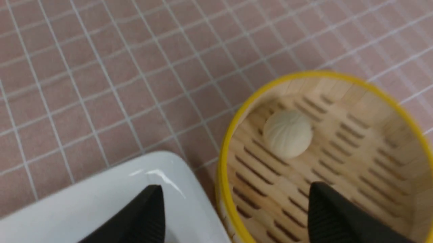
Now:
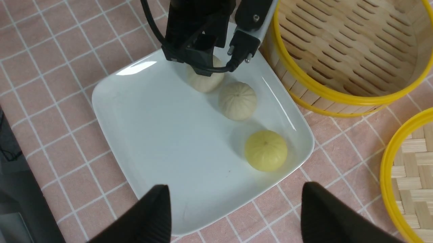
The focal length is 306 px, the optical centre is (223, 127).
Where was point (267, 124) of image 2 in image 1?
out of view
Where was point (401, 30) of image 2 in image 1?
[393, 171]
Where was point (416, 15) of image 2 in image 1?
[412, 155]
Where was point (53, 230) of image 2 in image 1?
out of view
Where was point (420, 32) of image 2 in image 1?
[419, 179]
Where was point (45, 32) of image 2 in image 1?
out of view
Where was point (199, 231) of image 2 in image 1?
out of view
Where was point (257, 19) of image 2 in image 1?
moved
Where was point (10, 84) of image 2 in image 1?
out of view
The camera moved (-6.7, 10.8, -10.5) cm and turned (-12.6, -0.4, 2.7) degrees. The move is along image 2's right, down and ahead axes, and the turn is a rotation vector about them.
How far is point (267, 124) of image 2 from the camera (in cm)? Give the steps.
In image 1: out of view, so can't triangulate
Depth by eye ≈ 42.8 cm
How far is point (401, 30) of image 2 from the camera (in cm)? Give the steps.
In image 1: (393, 171)
Lens distortion: small
Without the rotation = (393, 171) rotated by (12.6, 0.4, -2.7) degrees = (395, 95)
Parallax in y = 95 - 30 = 65 px
Pixels from centre = 95 - 127 = -32 px
Depth = (focal length · move down - pixels from centre · move ahead) / parallax = (306 · 10.8 - (-32) · (-10.5)) / 65 = (3304.8 - 336) / 65 = 2968.8 / 65 = 45.7 cm
